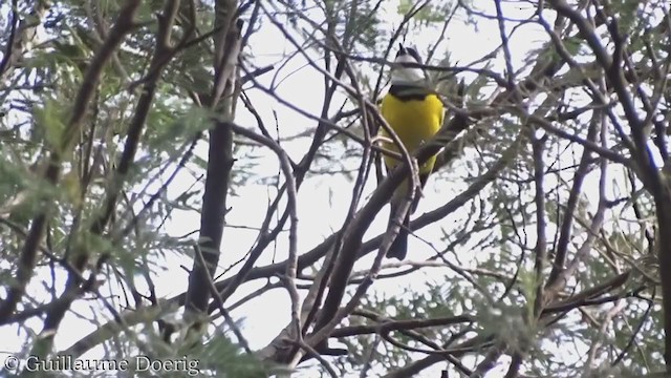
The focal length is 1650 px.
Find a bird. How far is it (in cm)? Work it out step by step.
Location: (409, 128)
Endpoints: (403, 258), (413, 48)
Apparent size = sqrt((413 - 403)**2 + (258 - 48)**2) = 210 px
Real size ~ 16.3 cm
Depth = focal length * real size / apparent size = 1650 * 16.3 / 210 = 128.1 cm
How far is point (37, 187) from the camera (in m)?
0.688
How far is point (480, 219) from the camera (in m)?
1.019
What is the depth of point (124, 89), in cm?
77.2
